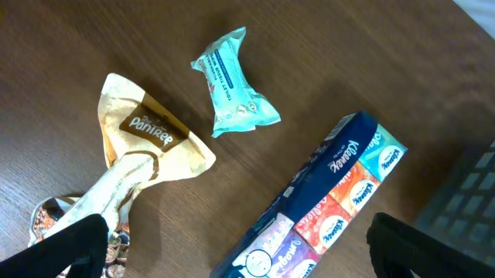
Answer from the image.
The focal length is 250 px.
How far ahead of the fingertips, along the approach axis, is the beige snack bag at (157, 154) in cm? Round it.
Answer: 17 cm
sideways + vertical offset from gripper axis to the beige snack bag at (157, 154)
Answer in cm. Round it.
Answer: left by 10 cm, then down by 6 cm
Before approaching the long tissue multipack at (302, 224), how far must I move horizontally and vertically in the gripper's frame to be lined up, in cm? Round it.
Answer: right by 6 cm, then down by 13 cm
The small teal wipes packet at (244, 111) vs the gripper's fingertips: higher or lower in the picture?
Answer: higher
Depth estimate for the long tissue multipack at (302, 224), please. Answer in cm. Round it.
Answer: 27 cm
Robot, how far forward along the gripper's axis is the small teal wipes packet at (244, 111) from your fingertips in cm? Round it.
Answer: 20 cm
